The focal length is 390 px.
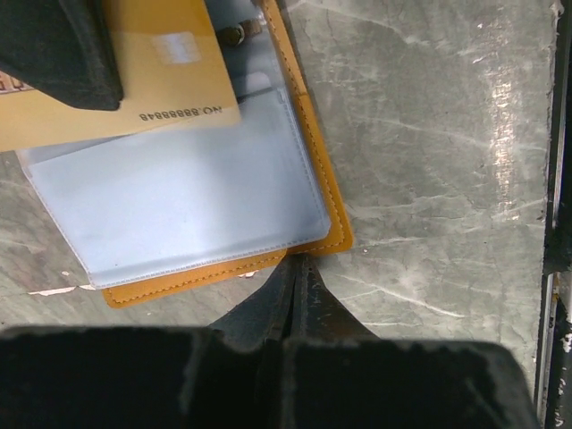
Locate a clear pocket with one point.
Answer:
(179, 206)

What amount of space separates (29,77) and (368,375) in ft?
0.337

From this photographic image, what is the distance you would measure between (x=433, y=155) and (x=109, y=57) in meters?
0.096

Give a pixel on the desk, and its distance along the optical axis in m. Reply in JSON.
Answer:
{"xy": [438, 134], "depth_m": 0.120}

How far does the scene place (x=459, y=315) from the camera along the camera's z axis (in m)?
0.153

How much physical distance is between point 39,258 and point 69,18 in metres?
0.124

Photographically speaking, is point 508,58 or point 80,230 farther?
point 80,230

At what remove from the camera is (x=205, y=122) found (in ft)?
0.387

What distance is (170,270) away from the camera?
14.6 cm

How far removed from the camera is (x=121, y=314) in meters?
0.182

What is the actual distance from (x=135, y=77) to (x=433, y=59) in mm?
83

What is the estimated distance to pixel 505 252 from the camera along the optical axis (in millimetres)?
136

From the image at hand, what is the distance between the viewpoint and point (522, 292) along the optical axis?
14.3 cm

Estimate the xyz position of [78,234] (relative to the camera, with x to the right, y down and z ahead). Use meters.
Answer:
(-0.074, 0.007, 0.143)

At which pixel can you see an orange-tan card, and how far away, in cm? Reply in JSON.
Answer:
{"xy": [161, 80], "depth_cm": 10.4}

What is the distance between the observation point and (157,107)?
0.112 m

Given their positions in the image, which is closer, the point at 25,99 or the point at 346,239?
the point at 25,99

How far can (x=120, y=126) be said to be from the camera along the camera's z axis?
4.59 inches

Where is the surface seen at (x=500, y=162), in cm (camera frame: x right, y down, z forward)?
(7.0, -1.7, 12.0)
